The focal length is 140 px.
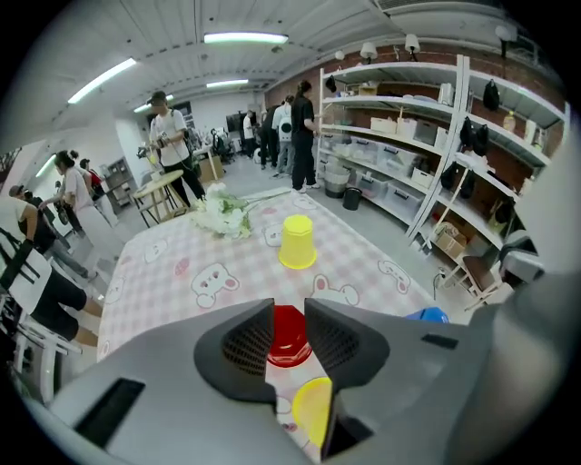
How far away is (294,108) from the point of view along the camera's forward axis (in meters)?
1.359

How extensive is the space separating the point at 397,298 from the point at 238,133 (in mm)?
6473

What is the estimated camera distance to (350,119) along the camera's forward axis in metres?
1.765

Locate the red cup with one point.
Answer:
[290, 334]

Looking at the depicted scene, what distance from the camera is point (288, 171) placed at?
284.1cm

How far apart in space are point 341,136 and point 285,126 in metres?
0.953

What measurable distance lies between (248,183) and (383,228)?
8.020 ft

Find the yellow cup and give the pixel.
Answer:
[313,409]

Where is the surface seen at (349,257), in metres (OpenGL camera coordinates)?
(0.119, -0.048, -0.256)

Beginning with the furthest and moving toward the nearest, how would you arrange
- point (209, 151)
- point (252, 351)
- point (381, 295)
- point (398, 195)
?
point (209, 151)
point (398, 195)
point (381, 295)
point (252, 351)

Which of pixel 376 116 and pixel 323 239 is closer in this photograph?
pixel 323 239

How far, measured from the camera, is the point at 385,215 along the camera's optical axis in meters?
1.722

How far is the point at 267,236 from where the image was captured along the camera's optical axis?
12.03 inches

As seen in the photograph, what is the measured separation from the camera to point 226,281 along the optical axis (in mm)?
222

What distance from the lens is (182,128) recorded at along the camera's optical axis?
1.052 metres

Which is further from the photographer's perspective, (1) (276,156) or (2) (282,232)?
(1) (276,156)

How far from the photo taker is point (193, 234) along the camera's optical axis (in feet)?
1.035

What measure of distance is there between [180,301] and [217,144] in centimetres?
392.4

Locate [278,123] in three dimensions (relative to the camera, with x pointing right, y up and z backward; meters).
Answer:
(-0.187, 2.007, -2.130)
